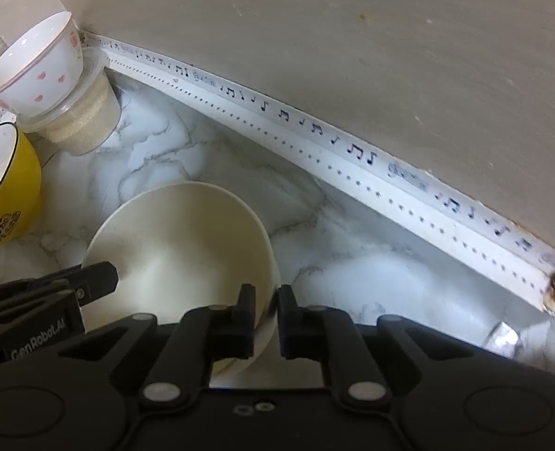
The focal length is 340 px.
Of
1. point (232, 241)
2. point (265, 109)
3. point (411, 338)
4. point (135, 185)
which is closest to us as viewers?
point (411, 338)

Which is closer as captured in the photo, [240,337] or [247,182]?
[240,337]

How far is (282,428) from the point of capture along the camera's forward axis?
5.0 centimetres

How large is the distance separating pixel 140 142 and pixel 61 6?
0.651ft

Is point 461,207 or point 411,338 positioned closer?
point 411,338

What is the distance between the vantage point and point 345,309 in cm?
20.6

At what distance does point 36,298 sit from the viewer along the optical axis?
11.4 centimetres

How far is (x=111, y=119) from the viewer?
314mm

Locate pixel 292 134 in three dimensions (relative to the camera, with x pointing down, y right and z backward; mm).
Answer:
(-52, 9, -197)

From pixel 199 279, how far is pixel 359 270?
98mm

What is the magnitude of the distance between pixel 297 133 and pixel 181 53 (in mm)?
105

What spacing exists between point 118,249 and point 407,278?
17.1 centimetres

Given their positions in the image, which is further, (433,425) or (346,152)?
(346,152)

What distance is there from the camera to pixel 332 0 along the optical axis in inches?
4.07

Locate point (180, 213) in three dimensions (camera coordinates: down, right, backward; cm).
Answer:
(-0.6, -5.2, -18.3)

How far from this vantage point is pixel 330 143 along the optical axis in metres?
0.187

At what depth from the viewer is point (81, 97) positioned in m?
0.266

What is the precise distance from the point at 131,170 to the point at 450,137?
26.2 centimetres

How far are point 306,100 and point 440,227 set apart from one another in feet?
0.306

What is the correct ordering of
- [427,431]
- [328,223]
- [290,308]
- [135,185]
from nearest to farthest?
[427,431], [290,308], [328,223], [135,185]

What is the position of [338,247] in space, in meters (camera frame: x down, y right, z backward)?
(0.015, 0.039, -0.223)

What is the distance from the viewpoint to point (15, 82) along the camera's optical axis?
0.203 metres

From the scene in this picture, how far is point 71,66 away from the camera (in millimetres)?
240
